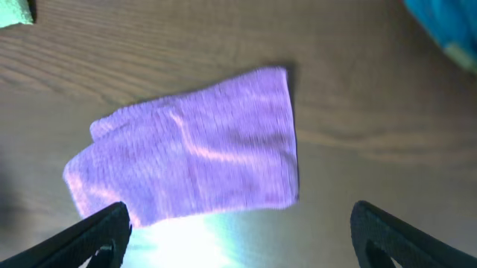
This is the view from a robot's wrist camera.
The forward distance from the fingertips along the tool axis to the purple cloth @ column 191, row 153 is 0.20 meters.
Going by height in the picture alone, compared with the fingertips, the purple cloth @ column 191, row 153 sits higher.
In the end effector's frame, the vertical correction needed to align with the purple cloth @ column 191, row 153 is 0.08 meters down.
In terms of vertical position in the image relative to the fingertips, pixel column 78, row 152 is further up.
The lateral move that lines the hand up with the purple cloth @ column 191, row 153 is 0.06 meters to the left.
